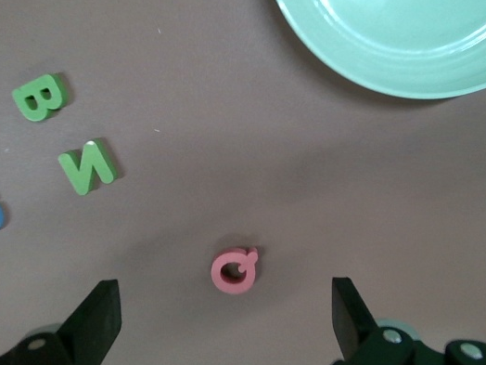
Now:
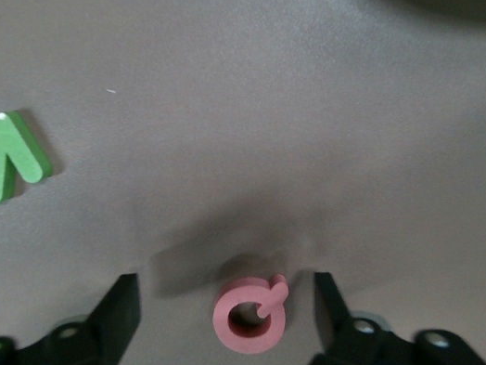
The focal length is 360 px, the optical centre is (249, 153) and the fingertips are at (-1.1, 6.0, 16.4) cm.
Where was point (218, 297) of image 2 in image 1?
[214, 258]
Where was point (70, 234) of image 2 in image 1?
[126, 214]
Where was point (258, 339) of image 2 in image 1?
[238, 285]
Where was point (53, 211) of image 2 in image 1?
[116, 200]
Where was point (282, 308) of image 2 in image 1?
[253, 267]
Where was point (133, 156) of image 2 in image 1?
[167, 170]
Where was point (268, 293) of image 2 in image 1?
[245, 257]
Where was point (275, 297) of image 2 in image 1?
[250, 260]
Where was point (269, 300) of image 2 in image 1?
[246, 261]
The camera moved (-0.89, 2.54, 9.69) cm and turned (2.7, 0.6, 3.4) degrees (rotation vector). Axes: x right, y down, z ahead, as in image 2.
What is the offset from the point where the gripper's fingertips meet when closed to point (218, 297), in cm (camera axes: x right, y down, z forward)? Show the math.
Same point in image 1: (214, 258)
Lens distortion: small
Without the rotation = (214, 258) rotated by (-2.7, -0.6, -3.4) degrees = (217, 279)
Disparity in y = 279 - 297 = -18 px
Pixels from centre = 279 - 153 = 126 px
Depth = (focal length * move down - pixels from centre * move ahead) / disparity = (360 * 2.54 - 126 * 9.69) / (-18) = (914.4 - 1220.94) / (-18) = -306.54 / (-18) = 17.0 cm
Right of the camera = (x - centre x) * depth / focal length = (218 - 249) * 17.0 / 360 = -1.5 cm
Down from the camera = (y - centre y) * depth / focal length = (297 - 153) * 17.0 / 360 = 6.8 cm
From the fingertips = (right, down, depth) - fingertips = (-1.5, 6.8, 17.0) - (-1.1, 6.0, 16.4) = (-0.4, 0.8, 0.6) cm
Between the fingers? maybe
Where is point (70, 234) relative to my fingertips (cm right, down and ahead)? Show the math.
Same point in image 1: (126, 214)
Lens distortion: small
Without the rotation = (126, 214) rotated by (-2.7, -0.6, -3.4) degrees = (125, 239)
Disparity in x = 125 - 70 = 55 px
Pixels from centre = 125 - 249 = -124 px
Depth = (focal length * move right - pixels from centre * move ahead) / disparity = (360 * (-0.89) - (-124) * 9.69) / 55 = (-320.4 - (-1201.56)) / 55 = 881.16 / 55 = 16.0 cm
Right of the camera = (x - centre x) * depth / focal length = (70 - 249) * 16.0 / 360 = -8.0 cm
Down from the camera = (y - centre y) * depth / focal length = (234 - 153) * 16.0 / 360 = 3.6 cm
From the fingertips = (right, down, depth) - fingertips = (-8.0, 3.6, 16.0) - (-1.1, 6.0, 16.4) = (-6.9, -2.4, -0.4) cm
Between the fingers? no
